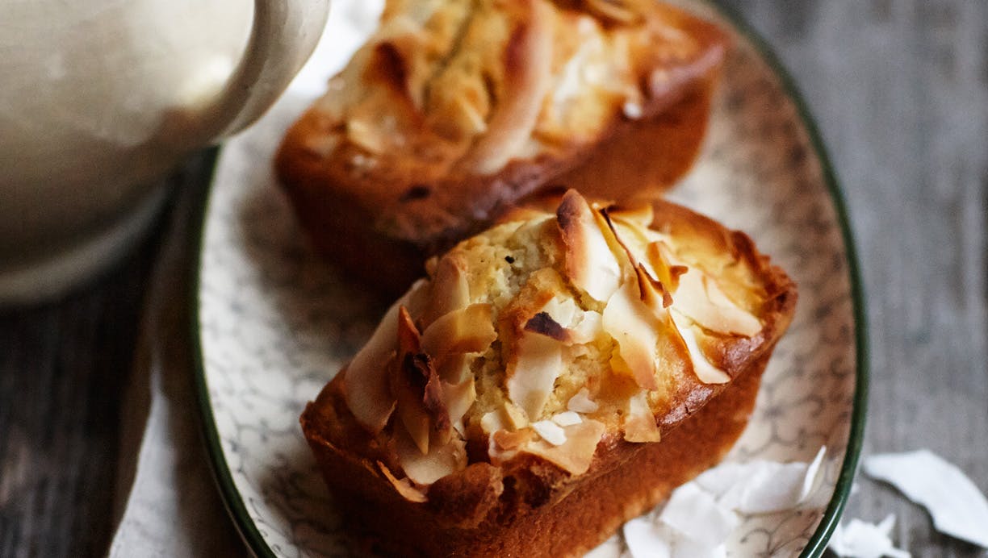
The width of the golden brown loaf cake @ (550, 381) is 5.3 centimeters.
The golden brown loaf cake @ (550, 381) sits 25.4 centimeters from the camera.
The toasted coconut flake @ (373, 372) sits 26.6 centimeters from the camera.
